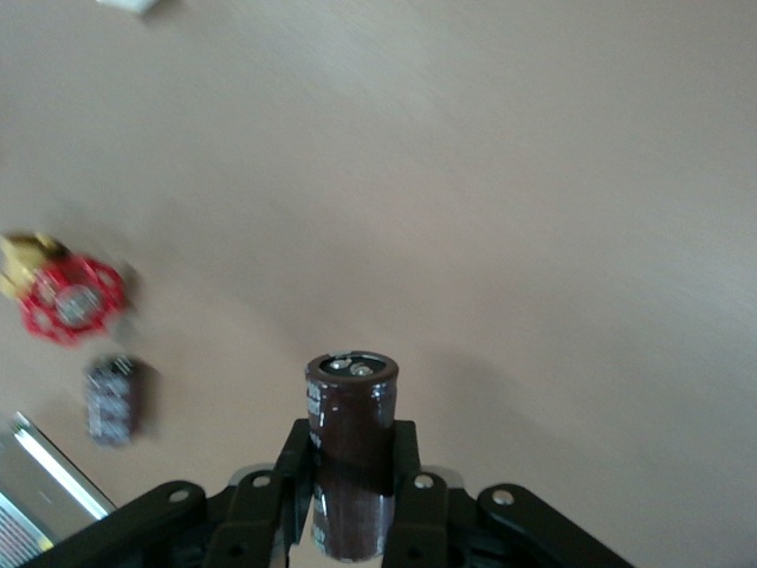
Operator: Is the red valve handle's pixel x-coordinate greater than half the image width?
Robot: no
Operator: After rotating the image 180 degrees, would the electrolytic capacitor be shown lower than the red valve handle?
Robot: no
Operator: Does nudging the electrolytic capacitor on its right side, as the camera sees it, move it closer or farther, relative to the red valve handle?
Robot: closer
